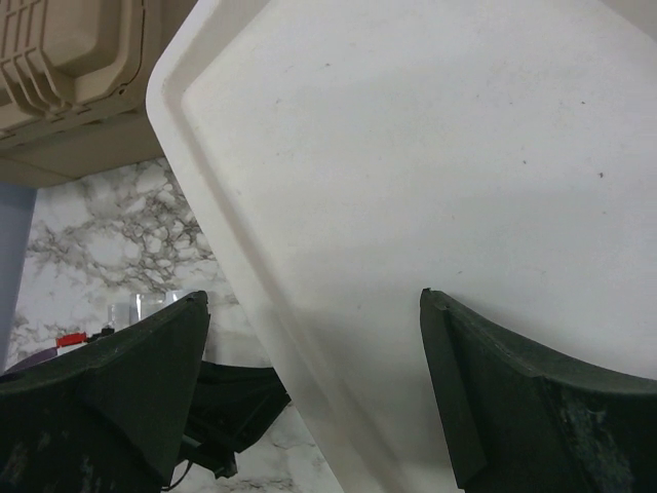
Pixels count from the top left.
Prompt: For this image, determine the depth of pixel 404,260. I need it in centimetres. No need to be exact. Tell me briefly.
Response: Pixel 404,260 sits 16 centimetres from the camera.

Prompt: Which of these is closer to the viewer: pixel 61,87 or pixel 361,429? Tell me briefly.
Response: The nearer to the camera, of pixel 61,87 and pixel 361,429, is pixel 361,429.

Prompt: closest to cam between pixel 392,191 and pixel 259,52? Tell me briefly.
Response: Of pixel 392,191 and pixel 259,52, the shallower in depth is pixel 392,191.

